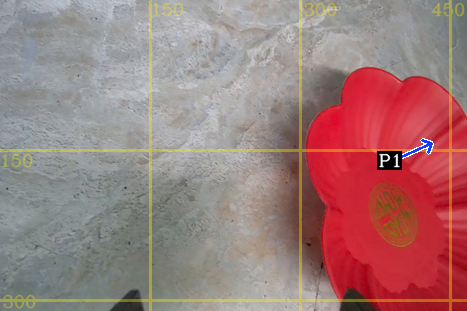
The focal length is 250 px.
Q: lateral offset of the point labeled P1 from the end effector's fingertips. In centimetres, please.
21.3 centimetres right, approximately.
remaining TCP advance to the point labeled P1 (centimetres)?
The point labeled P1: 18.9 centimetres.
